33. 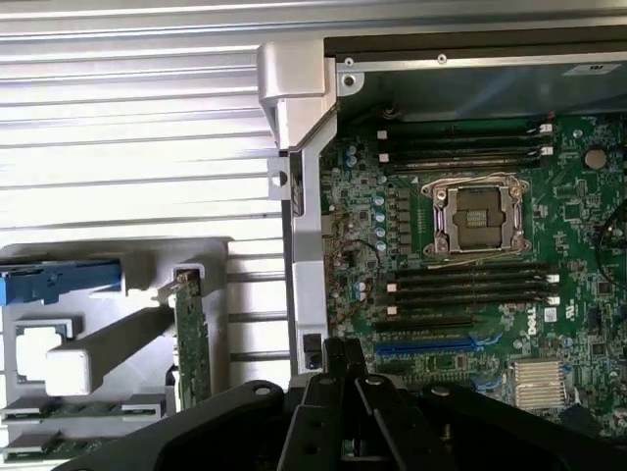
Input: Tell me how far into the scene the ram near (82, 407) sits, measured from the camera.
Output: 369 mm
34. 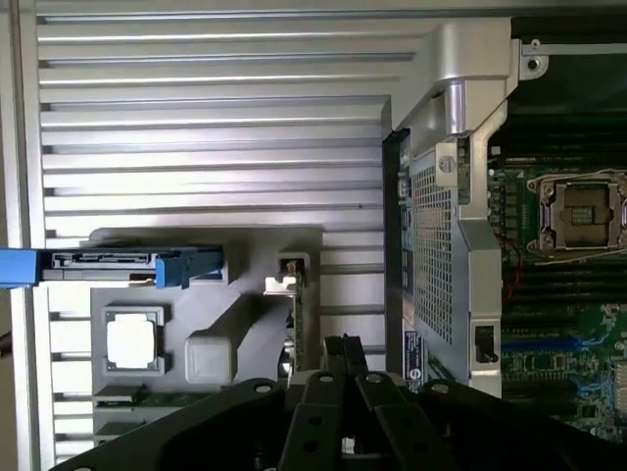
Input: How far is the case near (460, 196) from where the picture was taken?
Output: 213 mm
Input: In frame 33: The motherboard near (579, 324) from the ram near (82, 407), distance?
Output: 483 mm
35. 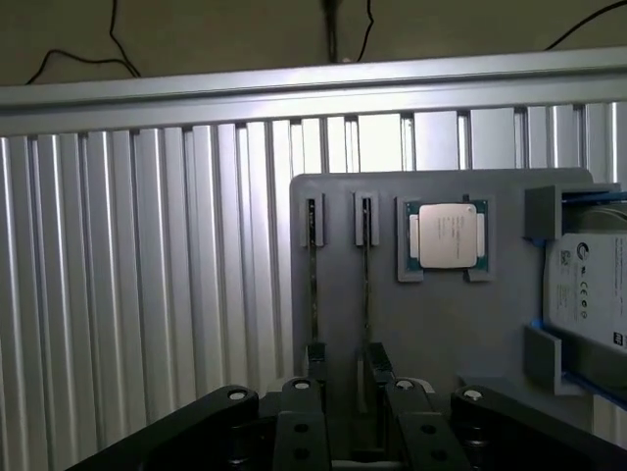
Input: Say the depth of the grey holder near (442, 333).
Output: 268 mm
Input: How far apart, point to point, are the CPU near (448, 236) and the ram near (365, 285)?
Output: 64 mm
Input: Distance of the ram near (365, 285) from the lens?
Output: 268 mm
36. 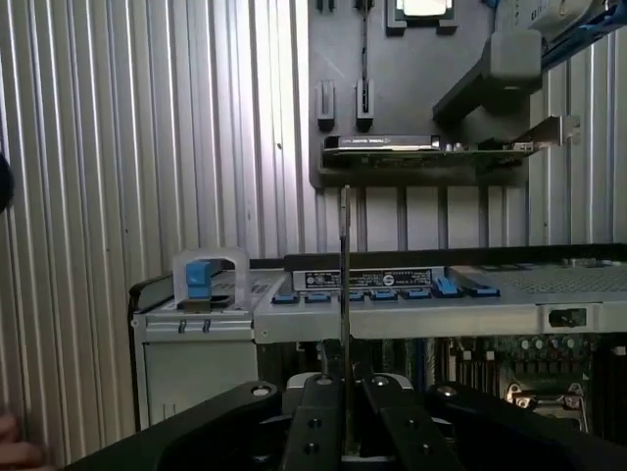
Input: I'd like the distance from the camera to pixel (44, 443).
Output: 405 mm
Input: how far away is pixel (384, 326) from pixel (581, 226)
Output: 277 mm
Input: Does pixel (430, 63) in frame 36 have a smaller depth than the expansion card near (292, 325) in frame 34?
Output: no
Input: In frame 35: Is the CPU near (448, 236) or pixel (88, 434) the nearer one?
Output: the CPU near (448, 236)
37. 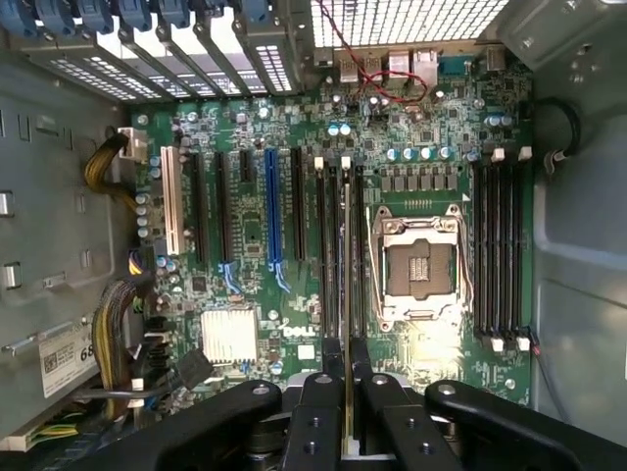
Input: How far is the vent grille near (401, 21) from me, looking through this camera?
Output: 232 mm
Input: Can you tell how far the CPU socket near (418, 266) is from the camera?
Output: 311 mm
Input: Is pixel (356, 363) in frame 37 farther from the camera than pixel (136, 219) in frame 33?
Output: no
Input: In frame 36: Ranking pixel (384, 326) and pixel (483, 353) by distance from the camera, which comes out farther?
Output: pixel (483, 353)
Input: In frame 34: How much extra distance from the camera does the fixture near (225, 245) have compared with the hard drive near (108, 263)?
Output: 115 mm
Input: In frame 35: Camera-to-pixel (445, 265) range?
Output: 253 mm
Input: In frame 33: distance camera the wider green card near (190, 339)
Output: 315 mm
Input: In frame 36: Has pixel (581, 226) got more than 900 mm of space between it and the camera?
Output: no
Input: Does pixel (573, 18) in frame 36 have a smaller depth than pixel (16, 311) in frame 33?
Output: yes
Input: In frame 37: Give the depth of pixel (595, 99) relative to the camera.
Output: 230 mm
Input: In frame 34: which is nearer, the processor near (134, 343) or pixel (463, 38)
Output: pixel (463, 38)
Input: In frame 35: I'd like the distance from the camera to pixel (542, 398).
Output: 266 mm
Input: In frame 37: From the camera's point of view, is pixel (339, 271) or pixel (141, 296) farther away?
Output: pixel (339, 271)
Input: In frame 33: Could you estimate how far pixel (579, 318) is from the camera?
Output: 362 mm
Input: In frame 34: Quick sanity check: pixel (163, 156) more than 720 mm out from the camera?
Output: no
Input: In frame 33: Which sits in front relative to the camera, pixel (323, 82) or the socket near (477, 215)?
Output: pixel (323, 82)
